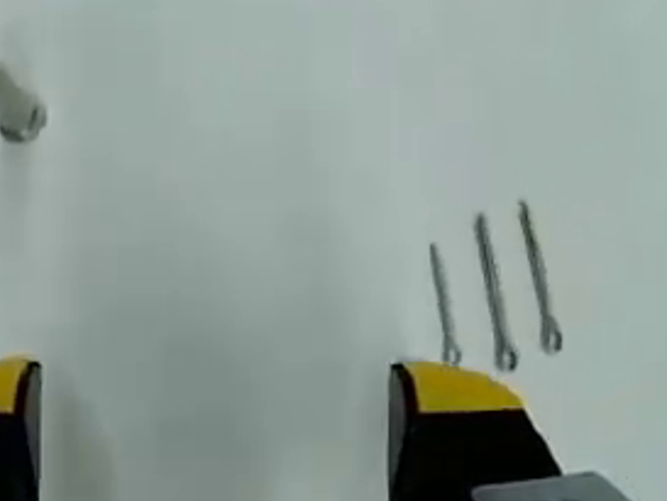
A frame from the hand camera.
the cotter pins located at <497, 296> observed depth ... 167 mm
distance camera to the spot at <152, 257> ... 153 mm
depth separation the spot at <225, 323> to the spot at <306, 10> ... 24 mm
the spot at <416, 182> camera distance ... 171 mm
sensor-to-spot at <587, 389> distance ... 167 mm
